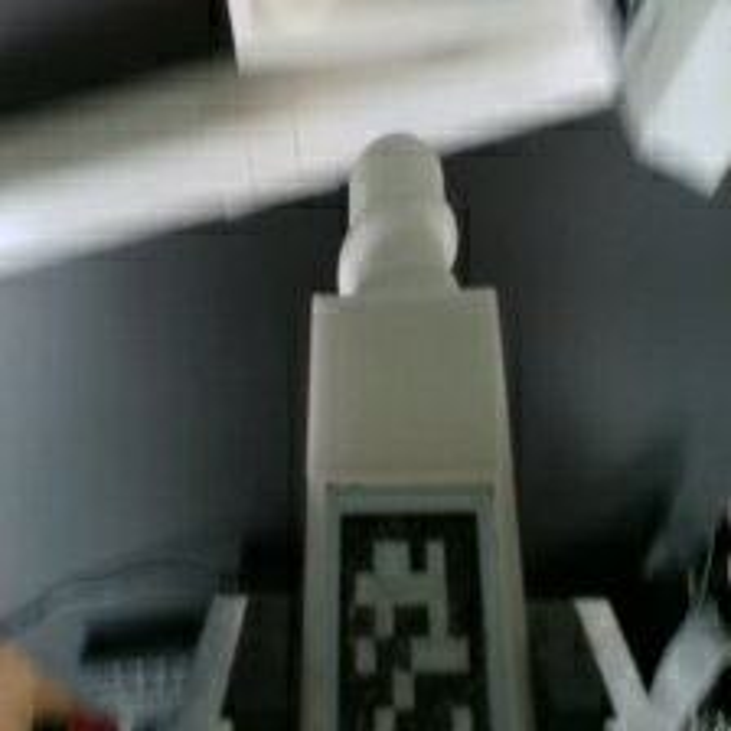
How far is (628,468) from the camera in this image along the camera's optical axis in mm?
417

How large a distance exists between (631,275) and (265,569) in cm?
31.2

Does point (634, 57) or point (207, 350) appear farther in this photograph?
point (207, 350)

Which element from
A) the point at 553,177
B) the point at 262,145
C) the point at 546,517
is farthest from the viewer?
the point at 546,517

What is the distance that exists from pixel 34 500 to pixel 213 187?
251mm

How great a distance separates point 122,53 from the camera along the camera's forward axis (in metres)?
0.219

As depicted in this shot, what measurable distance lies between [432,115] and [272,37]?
0.068 m

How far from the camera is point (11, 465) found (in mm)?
346

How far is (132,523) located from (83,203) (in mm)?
217

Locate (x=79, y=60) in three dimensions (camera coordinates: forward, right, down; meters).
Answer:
(0.219, -0.123, -0.071)

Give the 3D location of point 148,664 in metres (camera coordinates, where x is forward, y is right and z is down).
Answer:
(0.480, -0.206, 0.159)

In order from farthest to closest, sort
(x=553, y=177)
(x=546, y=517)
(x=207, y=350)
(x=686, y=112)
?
(x=546, y=517) > (x=207, y=350) > (x=553, y=177) > (x=686, y=112)

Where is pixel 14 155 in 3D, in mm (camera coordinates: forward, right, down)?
(220, -152, -49)

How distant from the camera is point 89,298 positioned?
11.12 inches

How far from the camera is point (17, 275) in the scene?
0.271m

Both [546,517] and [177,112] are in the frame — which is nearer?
[177,112]

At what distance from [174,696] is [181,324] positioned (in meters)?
0.292

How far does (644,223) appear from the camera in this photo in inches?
11.48

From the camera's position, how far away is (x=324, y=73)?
0.701ft

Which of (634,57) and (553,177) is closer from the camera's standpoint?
(634,57)

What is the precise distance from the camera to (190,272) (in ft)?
0.918

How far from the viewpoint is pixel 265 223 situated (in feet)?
0.881

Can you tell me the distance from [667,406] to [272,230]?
29.5 cm
